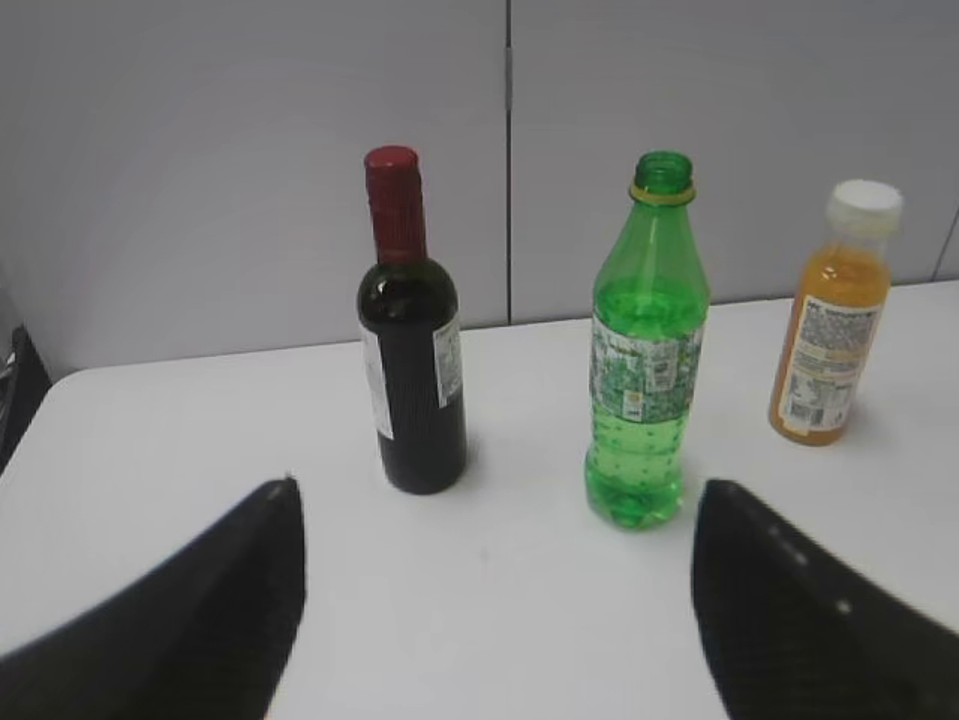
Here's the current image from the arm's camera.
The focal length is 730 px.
Does nudging the sprite toward the right edge of the picture mean closing in on the wine bottle near (x=409, y=353) sideways?
A. yes B. no
B
Which way should the camera turn, left or right, for the sprite to still be visible after whatever is at the centre of the current view has left the frame?
A. right B. left
A
